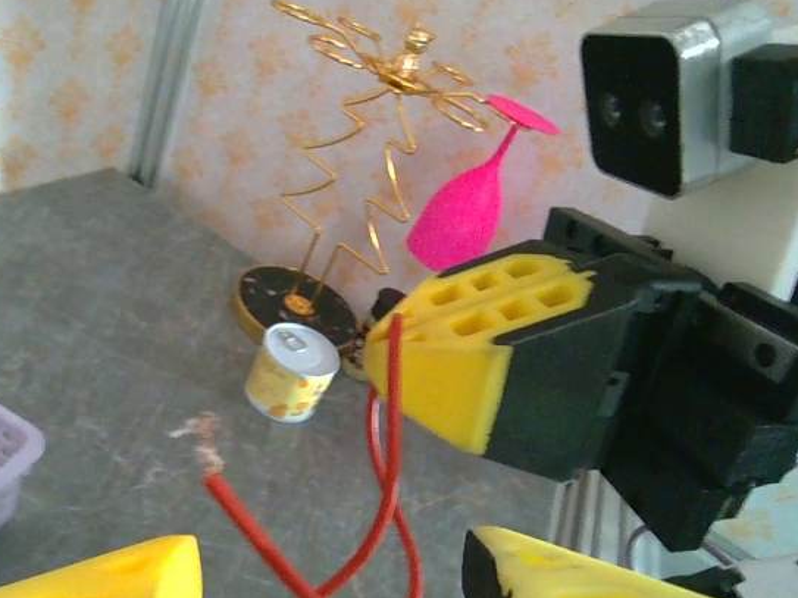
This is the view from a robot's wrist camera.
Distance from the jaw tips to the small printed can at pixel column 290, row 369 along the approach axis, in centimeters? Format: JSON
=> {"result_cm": 38.9}
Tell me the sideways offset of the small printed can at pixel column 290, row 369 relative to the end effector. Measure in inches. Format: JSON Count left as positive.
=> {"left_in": 1.5}
